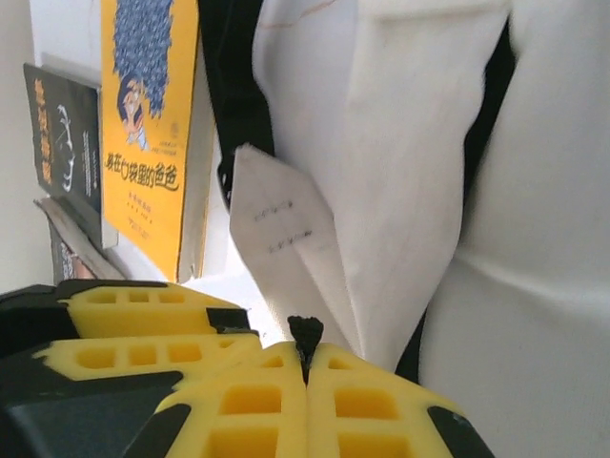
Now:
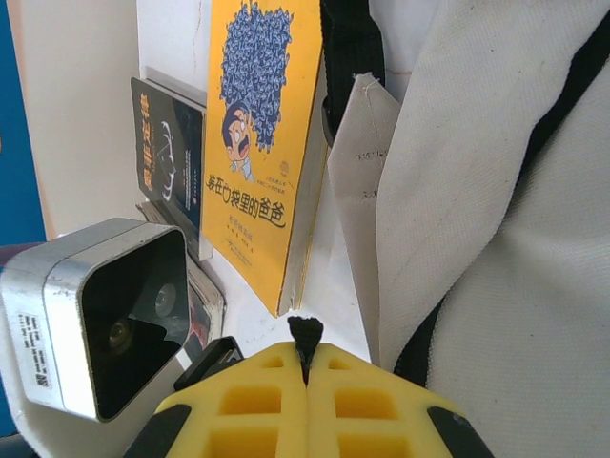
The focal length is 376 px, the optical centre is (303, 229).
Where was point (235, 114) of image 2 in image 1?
[129, 85]
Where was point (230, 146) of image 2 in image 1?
[125, 119]
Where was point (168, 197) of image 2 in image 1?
[68, 187]
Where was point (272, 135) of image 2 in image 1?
[162, 99]
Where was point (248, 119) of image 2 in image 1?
[140, 88]
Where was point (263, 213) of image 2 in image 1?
[159, 180]
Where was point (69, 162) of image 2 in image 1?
out of view
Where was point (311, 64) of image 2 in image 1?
[191, 22]
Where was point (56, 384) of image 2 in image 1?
out of view
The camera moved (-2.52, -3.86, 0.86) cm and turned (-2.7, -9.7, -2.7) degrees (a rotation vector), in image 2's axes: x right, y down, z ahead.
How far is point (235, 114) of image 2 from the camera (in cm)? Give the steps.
In image 1: (129, 85)
Lens distortion: small
With the camera's turn undone = (129, 85) rotated by (2.7, 9.7, 2.7) degrees = (206, 67)
Disparity in y = 67 - 114 = -47 px
Pixels from centre = 67 - 229 = -162 px
Depth = (focal length * move down - pixels from centre * move ahead) / disparity = (376 * (-3.86) - (-162) * 0.86) / (-47) = (-1451.36 - (-139.32)) / (-47) = -1312.04 / (-47) = 27.9 cm
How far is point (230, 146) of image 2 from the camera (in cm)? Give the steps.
In image 1: (125, 119)
Lens distortion: small
With the camera's turn undone = (125, 119) rotated by (2.7, 9.7, 2.7) degrees = (201, 100)
Disparity in y = 100 - 146 = -46 px
Pixels from centre = 100 - 229 = -129 px
Depth = (focal length * move down - pixels from centre * move ahead) / disparity = (376 * (-3.86) - (-129) * 0.86) / (-46) = (-1451.36 - (-110.94)) / (-46) = -1340.42 / (-46) = 29.1 cm
